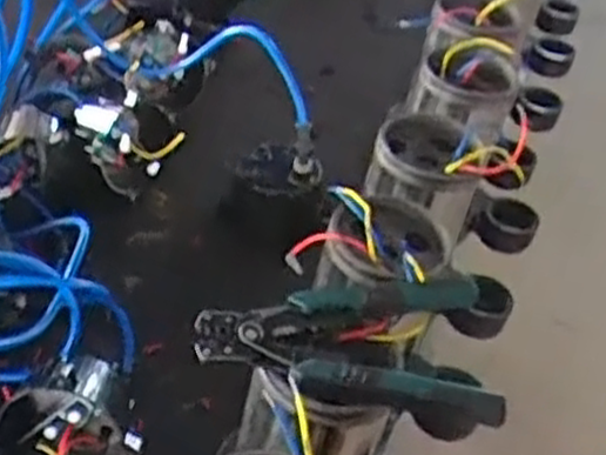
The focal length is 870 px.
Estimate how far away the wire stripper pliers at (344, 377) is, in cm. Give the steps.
Edges: (200, 361), (498, 394)
Physical span parallel to the image plane ≈ 18.8 cm
Span in pixels = √((498 - 200)² + (394 - 361)²) = 300 px
Depth = focal length · physical span / span in pixels = 870 · 18.8 / 300 = 54.5 cm
